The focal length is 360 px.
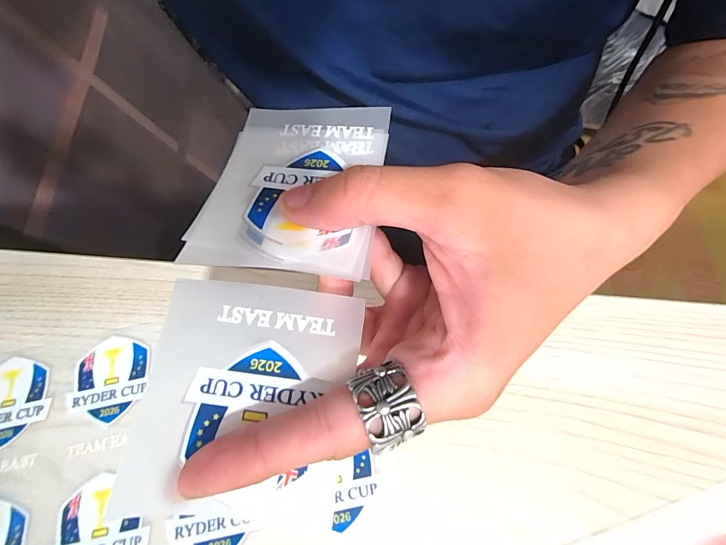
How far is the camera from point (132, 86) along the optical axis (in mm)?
690

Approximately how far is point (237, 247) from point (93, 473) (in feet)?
0.487

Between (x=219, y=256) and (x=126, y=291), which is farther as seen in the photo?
(x=126, y=291)

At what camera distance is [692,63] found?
0.674 ft

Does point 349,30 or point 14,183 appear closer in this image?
point 349,30

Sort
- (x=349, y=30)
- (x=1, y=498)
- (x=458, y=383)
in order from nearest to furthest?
1. (x=458, y=383)
2. (x=1, y=498)
3. (x=349, y=30)

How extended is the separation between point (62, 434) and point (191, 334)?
0.131m

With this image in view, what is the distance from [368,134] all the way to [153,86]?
794 millimetres

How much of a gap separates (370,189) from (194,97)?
91.6 centimetres

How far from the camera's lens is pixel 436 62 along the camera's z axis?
9.47 inches

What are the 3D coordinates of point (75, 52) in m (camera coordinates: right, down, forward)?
(-0.474, -0.363, 0.599)

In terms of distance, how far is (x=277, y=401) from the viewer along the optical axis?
11.5 cm

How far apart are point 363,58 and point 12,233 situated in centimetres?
53.8

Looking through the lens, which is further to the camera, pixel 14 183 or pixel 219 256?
pixel 14 183

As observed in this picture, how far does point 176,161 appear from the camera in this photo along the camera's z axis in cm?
75.7

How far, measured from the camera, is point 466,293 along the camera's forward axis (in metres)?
0.110

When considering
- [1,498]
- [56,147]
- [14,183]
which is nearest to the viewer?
[1,498]

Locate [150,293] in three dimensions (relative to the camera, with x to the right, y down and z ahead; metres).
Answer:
(-0.125, 0.013, 0.213)

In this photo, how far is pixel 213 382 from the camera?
0.117 meters

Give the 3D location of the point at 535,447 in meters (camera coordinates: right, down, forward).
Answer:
(0.083, 0.084, 0.174)

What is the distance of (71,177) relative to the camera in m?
0.565

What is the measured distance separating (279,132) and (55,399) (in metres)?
0.185

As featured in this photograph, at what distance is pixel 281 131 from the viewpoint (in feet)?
0.499
